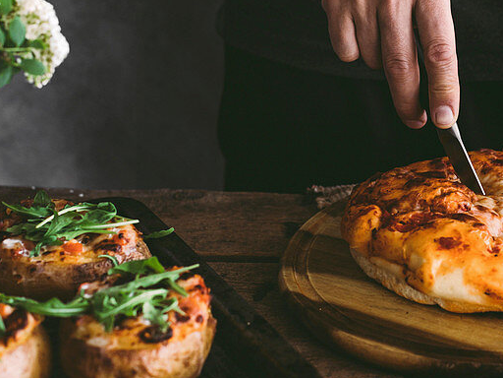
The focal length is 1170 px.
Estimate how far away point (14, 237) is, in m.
0.831
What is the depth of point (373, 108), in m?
1.238
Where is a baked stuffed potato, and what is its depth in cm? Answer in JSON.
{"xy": [53, 247], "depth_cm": 81.9}
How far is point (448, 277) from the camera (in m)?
0.827
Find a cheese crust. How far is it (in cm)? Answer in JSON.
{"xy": [497, 232], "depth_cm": 88.9}
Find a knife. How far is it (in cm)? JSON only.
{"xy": [449, 136], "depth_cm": 94.3}
